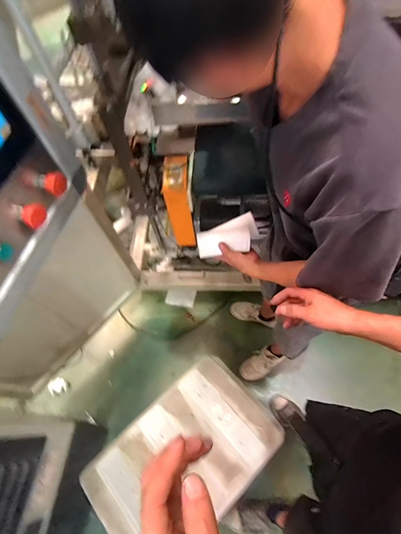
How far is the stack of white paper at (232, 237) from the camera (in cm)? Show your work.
Edges: (198, 253), (257, 229)
Physical span ≈ 15.8 cm
Apparent span = √((257 - 198)² + (253 - 229)²) = 64 px
Focal length ≈ 290 px
Depth = focal length × physical span / apparent span = 290 × 15.8 / 64 = 71.6 cm
